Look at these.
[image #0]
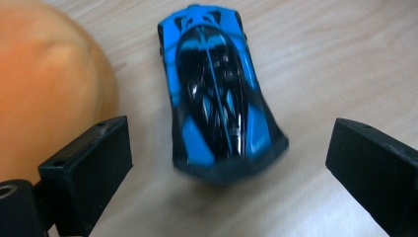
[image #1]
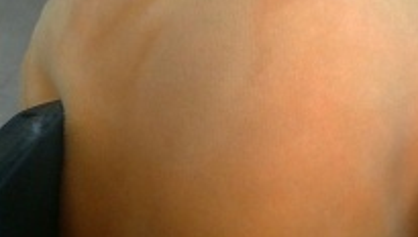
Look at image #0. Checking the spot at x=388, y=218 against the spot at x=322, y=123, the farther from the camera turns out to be the spot at x=322, y=123.
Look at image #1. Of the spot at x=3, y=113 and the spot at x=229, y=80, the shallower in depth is the spot at x=229, y=80.
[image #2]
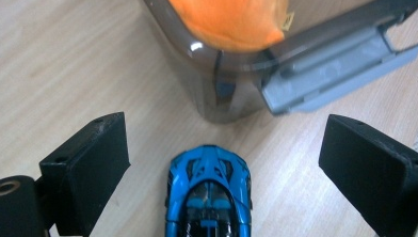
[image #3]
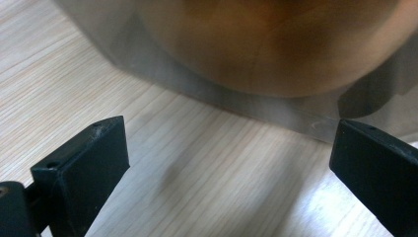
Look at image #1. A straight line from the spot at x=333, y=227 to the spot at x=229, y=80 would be 3.2 cm long.
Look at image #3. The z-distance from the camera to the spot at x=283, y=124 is 13.1 cm.
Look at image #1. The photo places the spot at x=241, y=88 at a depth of 8.0 cm.
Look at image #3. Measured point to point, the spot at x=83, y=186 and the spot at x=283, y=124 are 10.8 cm apart.
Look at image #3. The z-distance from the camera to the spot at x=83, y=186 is 6.4 cm.
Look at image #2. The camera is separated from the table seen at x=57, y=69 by 24.4 cm.
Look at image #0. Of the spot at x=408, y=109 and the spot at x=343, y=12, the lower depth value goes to the spot at x=408, y=109.
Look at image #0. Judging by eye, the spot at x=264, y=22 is 19.7 cm from the camera.
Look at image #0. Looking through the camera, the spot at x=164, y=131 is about 16.4 cm away.
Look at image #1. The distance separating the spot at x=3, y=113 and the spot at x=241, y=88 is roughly 15.5 cm.
